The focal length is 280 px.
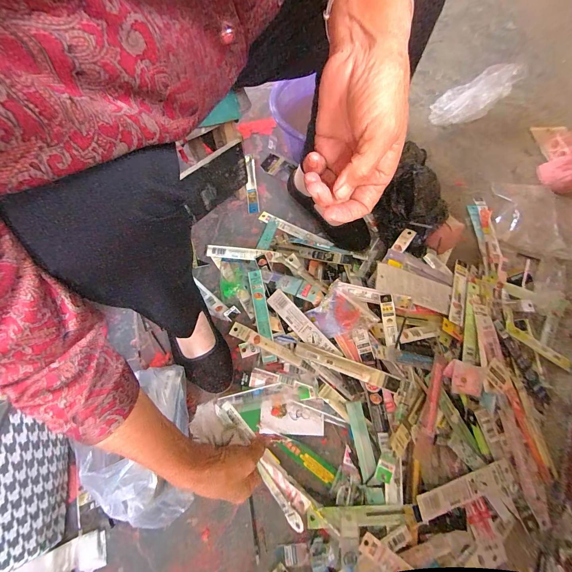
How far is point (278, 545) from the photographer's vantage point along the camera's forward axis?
0.421 m

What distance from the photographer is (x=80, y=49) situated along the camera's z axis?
0.117 metres

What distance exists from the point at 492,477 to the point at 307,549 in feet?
1.024

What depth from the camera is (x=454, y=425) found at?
0.470 m

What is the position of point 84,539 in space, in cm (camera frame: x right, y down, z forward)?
(-29.3, 36.9, 40.7)

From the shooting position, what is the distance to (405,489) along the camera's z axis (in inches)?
17.12

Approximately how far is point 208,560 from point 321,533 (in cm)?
17.1

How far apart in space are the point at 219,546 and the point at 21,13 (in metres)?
0.581

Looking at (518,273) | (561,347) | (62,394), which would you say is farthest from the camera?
(518,273)

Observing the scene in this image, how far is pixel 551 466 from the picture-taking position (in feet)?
1.569

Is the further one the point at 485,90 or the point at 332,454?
the point at 485,90

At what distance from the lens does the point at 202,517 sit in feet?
1.394

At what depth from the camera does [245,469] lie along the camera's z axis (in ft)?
1.069

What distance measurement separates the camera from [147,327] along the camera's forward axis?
538mm

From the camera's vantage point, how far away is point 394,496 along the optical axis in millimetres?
435

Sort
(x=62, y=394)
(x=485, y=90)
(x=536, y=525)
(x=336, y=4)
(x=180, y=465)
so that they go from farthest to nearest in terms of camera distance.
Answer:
(x=485, y=90), (x=536, y=525), (x=180, y=465), (x=62, y=394), (x=336, y=4)

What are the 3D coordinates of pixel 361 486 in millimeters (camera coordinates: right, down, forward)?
(120, 317, 444)

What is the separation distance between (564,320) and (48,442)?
0.945 meters

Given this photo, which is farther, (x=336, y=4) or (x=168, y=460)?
(x=168, y=460)

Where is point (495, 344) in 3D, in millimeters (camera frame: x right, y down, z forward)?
(377, 105, 505)

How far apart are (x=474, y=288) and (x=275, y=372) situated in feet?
1.385

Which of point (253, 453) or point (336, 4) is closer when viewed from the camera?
point (336, 4)

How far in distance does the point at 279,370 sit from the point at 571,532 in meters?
0.500
